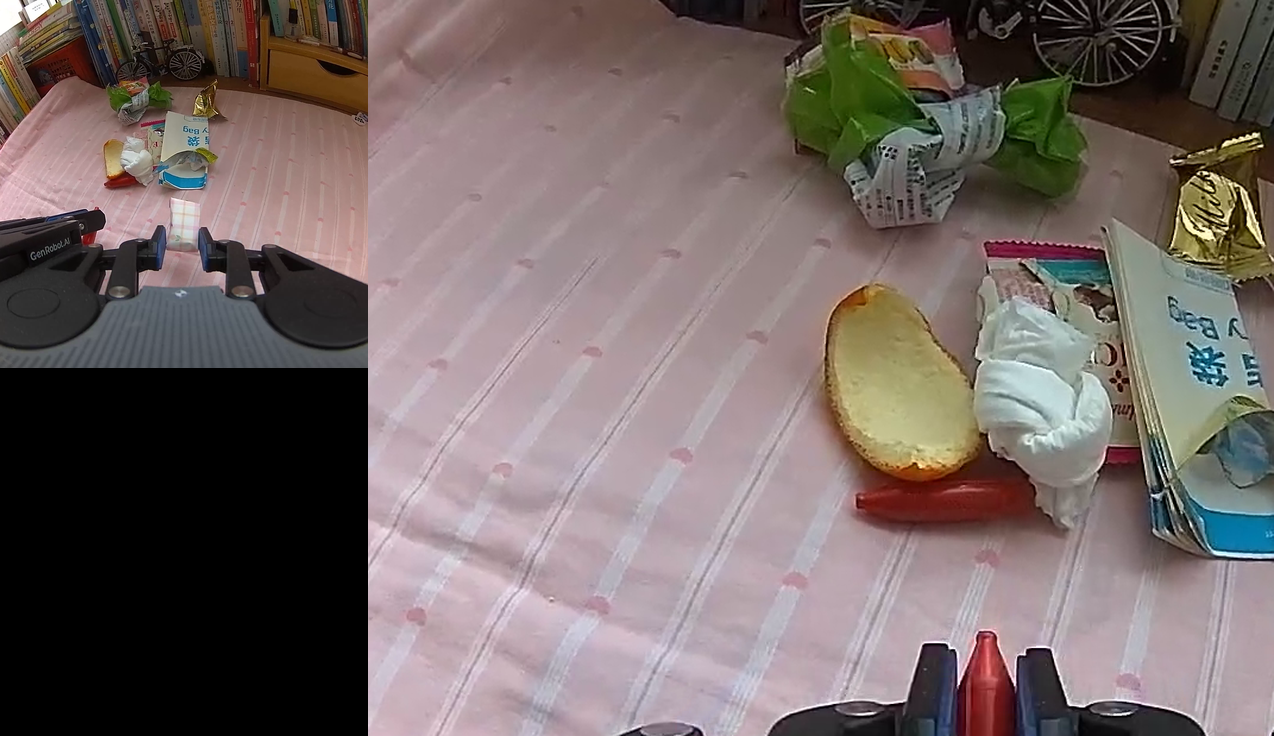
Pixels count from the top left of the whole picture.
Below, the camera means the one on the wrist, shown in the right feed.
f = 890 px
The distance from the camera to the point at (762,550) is 226mm.
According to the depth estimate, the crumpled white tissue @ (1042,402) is 217mm from the camera.
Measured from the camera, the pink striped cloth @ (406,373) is 260mm away.
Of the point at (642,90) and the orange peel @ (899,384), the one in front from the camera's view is the orange peel @ (899,384).
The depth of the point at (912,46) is 344mm.
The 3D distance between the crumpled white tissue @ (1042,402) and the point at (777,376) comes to 83mm.
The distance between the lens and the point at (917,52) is 344mm.
